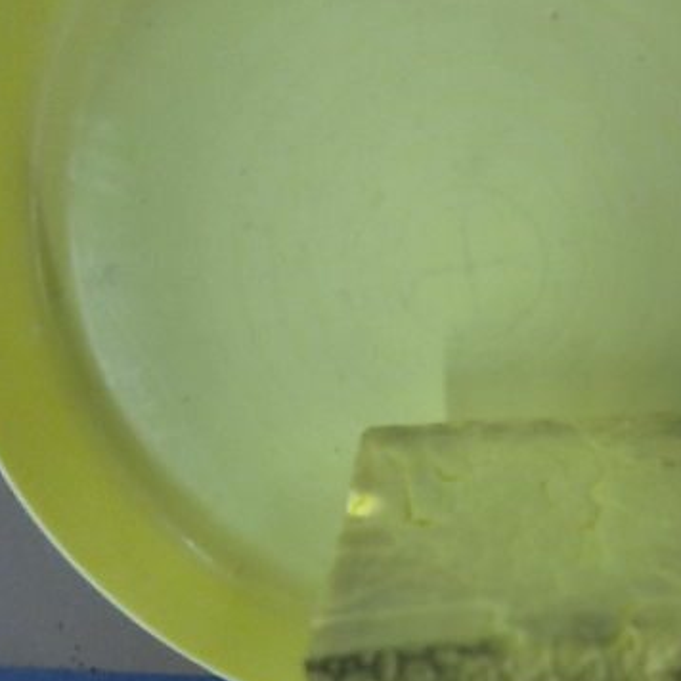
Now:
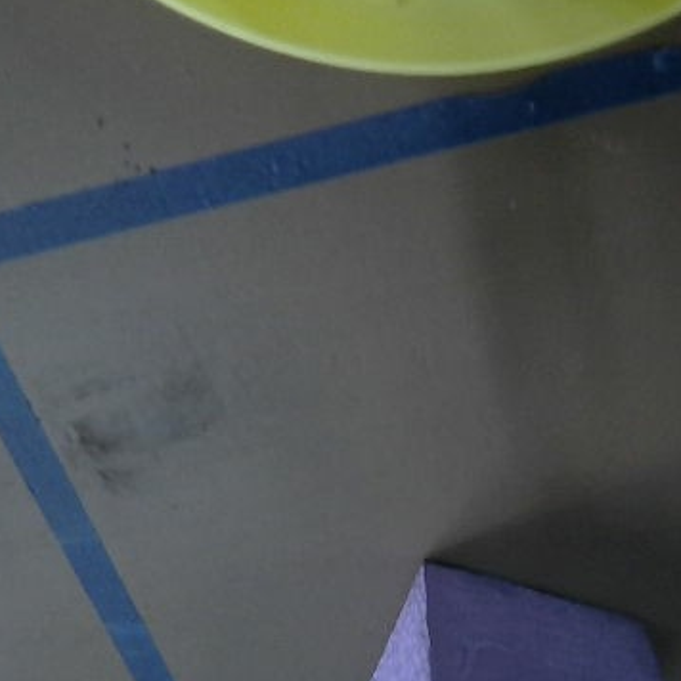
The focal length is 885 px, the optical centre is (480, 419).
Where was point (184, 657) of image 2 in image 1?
out of view
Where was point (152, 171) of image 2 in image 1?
[92, 670]
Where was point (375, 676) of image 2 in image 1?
out of view
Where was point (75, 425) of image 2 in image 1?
out of view
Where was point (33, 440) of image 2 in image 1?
out of view
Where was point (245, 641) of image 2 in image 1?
out of view
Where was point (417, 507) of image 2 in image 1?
out of view
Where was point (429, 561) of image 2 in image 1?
out of view
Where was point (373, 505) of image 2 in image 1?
out of view
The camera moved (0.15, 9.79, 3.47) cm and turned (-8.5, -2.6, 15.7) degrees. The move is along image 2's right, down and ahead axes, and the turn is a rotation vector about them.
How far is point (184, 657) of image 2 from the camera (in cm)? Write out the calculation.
Match in image 1: out of view, so can't triangulate
Depth ≈ 23.7 cm
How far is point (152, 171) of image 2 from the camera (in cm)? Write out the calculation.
Match in image 1: (92, 670)
Lens distortion: small
Corrected for the turn = (92, 670) rotated by (8.5, 2.6, -15.7) degrees = (212, 616)
Disparity in y = 616 - 171 = 445 px
Pixels from centre = 616 - 419 = 197 px
Depth = (focal length × move down - pixels from centre × move ahead) / disparity = (885 × 9.79 - 197 × 3.47) / 445 = (8664.15 - 683.59) / 445 = 7980.56 / 445 = 17.9 cm
